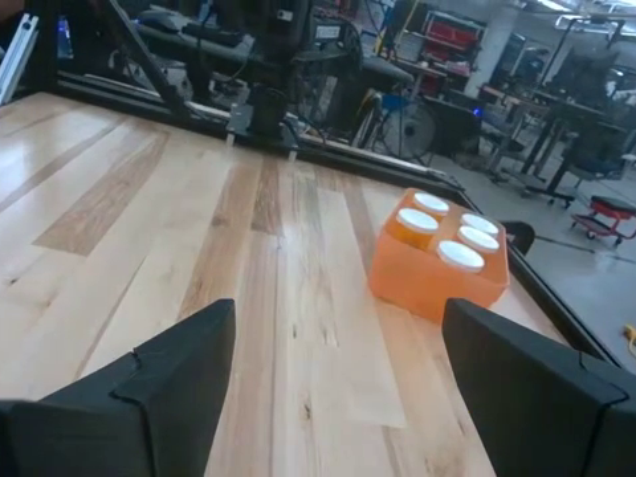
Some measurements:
How far do I need to slide sideways to line up with the white cap at (x=459, y=256) (cm)? A rough figure will do. Write numbers in words.
fifteen centimetres to the right

How far must the end effector move forward until its tips are level with the white cap at (x=459, y=256) (cm)? A rough figure will do. Write numbers in words.
thirty centimetres

